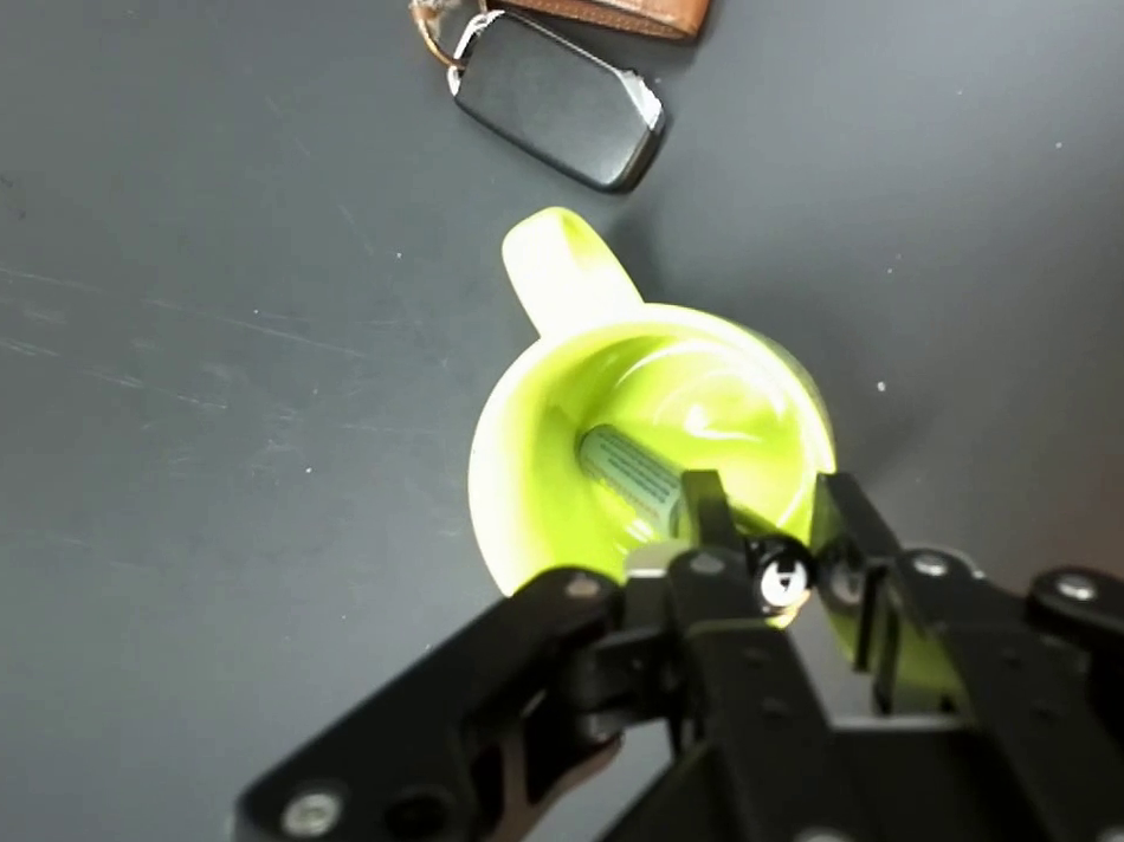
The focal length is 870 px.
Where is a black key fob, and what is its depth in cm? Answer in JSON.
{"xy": [573, 108], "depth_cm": 27.9}
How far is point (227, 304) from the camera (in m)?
0.332
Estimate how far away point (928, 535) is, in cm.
27.9
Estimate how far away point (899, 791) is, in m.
0.086
